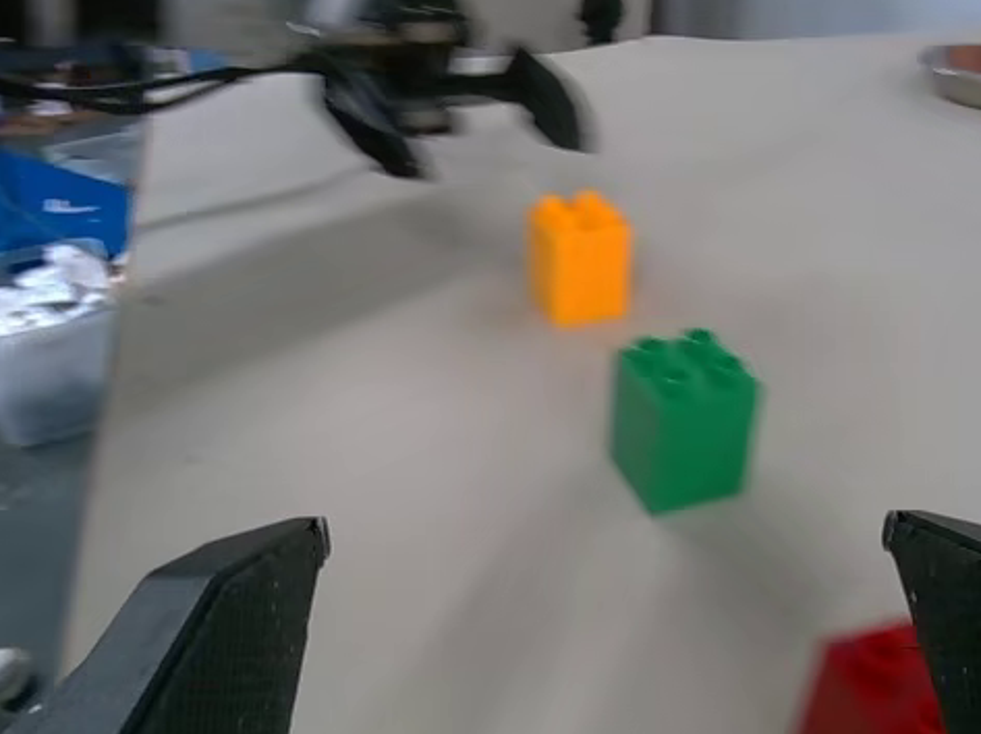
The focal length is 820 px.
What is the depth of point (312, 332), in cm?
32.1
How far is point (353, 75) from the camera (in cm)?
33.1
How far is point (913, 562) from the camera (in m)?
0.098
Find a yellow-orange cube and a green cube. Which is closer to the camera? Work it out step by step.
Yellow-orange cube: pixel (577, 237), depth ≈ 30.4 cm
Green cube: pixel (683, 394), depth ≈ 21.7 cm
Compare the depths: 21.7 < 30.4
Closer: green cube
